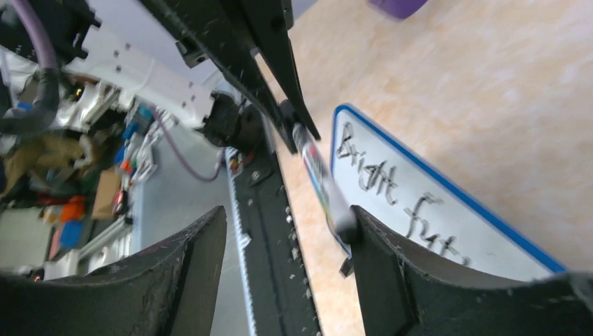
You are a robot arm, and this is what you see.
Estimate the distance between the camera and pixel (136, 220). A rough figure will do. About 838 mm.
camera to pixel (293, 224) distance pls
A rough figure will do. About 516 mm.
From where this photo was taken, how far away is pixel (161, 255)? A rough figure will do. About 82 mm.
In terms of depth, which comes first from the camera: pixel (145, 145) or pixel (551, 241)? Pixel (551, 241).
Depth of pixel (474, 117) from the viewer? A rough figure will do. About 393 mm.
How far would I have to move to get from pixel (145, 145) to pixel (161, 255) in a straight line? A rough figure will do. About 941 mm.
Pixel (551, 241) to pixel (293, 224), how far? A rough figure will do. About 340 mm.
Let me know the depth of pixel (323, 17). A rough figure will do. About 639 mm.
